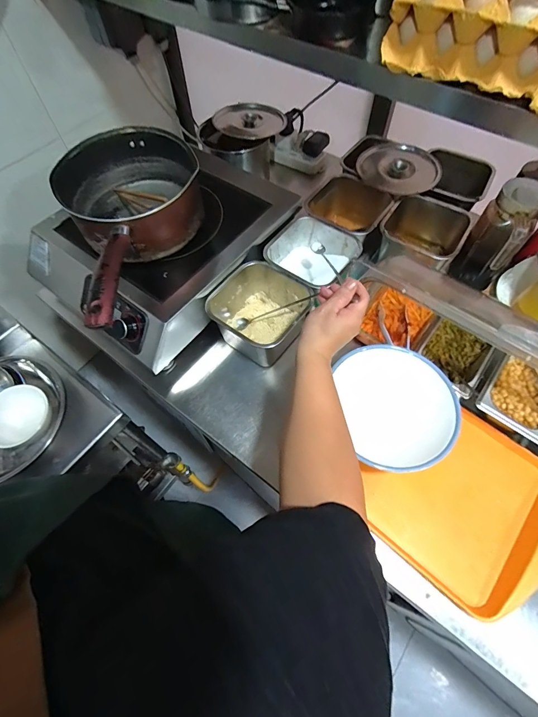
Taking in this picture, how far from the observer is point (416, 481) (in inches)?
21.42

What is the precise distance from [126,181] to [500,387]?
77.1 cm

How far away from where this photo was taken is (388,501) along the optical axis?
538 mm

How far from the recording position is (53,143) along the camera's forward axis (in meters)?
0.933

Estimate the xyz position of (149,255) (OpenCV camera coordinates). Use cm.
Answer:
(-20.3, -17.5, 58.8)

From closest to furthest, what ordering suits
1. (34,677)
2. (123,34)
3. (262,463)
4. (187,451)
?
(34,677)
(262,463)
(123,34)
(187,451)

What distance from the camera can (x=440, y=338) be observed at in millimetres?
635

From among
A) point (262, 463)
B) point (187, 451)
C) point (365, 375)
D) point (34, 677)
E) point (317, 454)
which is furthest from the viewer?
point (187, 451)

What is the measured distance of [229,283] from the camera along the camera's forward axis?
61.8 centimetres

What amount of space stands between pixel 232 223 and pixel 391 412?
542 millimetres

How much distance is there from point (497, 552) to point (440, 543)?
0.074 meters

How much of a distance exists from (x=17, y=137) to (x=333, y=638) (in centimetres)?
121.4

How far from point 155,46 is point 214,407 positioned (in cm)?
104.0

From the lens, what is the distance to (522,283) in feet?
2.336

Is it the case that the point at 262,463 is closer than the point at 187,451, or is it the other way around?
the point at 262,463

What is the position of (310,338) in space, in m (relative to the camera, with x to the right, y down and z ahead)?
(0.052, -0.026, 0.436)

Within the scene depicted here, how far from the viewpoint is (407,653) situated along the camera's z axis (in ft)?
3.358

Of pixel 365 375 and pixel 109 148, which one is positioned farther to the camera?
pixel 109 148

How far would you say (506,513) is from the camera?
1.678ft

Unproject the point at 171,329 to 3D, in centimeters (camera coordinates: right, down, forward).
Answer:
(-15.8, -4.8, 56.2)

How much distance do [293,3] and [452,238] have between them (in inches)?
18.97

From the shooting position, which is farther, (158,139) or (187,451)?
(187,451)

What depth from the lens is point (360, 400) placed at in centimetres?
50.7
